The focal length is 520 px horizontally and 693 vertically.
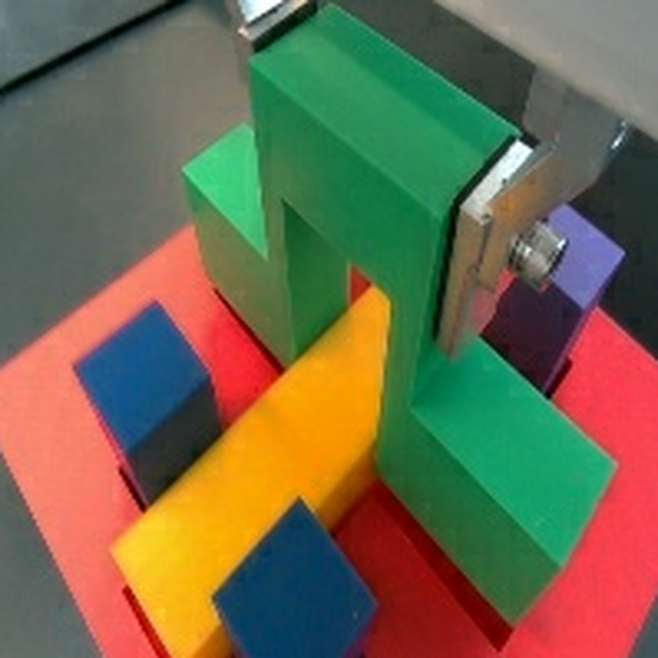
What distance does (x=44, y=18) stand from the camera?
1.276 ft

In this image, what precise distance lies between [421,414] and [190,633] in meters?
0.08

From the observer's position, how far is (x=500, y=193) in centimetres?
9.9

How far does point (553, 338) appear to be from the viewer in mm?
189

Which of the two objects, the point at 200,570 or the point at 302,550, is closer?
the point at 302,550

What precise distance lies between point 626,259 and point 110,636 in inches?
11.51

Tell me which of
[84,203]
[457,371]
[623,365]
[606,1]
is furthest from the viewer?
[84,203]

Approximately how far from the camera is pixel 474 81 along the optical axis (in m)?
0.34

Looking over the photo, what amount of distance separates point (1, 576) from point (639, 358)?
11.72 inches

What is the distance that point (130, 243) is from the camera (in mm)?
321

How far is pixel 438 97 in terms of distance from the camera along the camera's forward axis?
11.8 cm

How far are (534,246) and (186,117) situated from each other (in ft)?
1.07

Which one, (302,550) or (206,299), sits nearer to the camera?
(302,550)

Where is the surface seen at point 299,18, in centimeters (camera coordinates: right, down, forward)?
(-0.8, -6.1, 13.5)

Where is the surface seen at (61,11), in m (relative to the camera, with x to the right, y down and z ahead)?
(-0.202, -0.180, 0.394)

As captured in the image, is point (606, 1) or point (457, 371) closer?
point (606, 1)

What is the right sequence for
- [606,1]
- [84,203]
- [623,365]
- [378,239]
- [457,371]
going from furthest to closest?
[84,203] → [623,365] → [457,371] → [378,239] → [606,1]

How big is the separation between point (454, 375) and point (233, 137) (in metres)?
0.11

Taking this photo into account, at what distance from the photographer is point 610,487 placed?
7.93 inches

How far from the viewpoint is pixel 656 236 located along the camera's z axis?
0.27 m

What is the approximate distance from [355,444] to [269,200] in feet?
0.22

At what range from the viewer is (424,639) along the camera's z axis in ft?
0.57

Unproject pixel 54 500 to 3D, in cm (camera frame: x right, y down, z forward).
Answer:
(-10.2, 4.8, 19.3)
